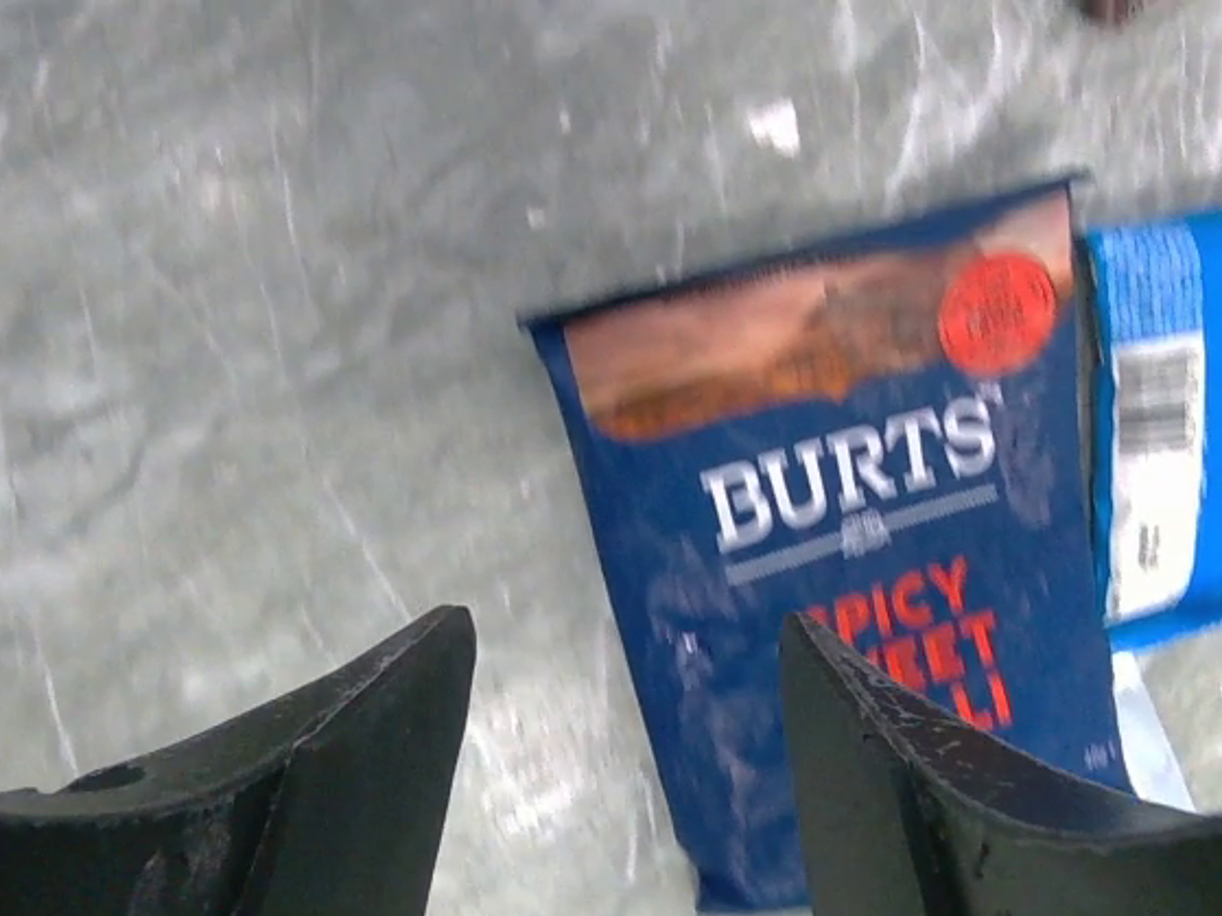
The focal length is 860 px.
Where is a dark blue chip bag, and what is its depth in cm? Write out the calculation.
Position in the image: (827, 427)
Opposite edges: (619, 624), (1083, 499)
Span in the image = sqrt((1083 - 619)^2 + (624 - 499)^2) = 481 px
Real span ≈ 13.0 cm
Depth = focal length * real span / span in the image = 860 * 13.0 / 481 = 23.2 cm
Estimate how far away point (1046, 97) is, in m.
0.22
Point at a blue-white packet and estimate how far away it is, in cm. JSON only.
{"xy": [1201, 294], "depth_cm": 21.3}
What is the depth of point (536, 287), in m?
0.21
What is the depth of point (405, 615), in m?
0.23
